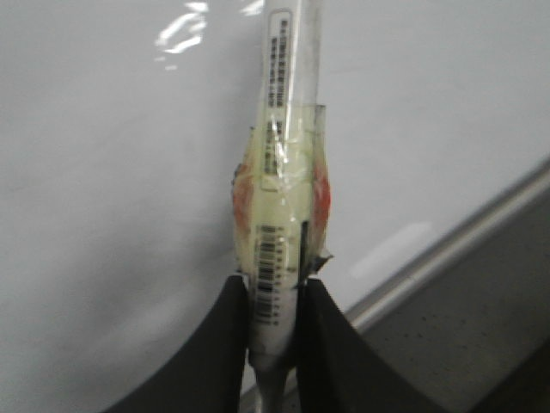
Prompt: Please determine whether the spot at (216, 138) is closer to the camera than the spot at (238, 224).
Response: no

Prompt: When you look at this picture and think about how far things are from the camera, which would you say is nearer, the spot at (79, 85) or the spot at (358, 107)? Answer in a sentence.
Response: Of the two, the spot at (79, 85) and the spot at (358, 107), the one nearest the camera is the spot at (79, 85).

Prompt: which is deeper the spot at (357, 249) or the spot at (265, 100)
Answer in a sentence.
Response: Between the spot at (357, 249) and the spot at (265, 100), the greater distance from the camera belongs to the spot at (357, 249).

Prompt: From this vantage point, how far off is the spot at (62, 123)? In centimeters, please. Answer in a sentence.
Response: Along the camera's viewing axis, the spot at (62, 123) is 14.9 cm out.

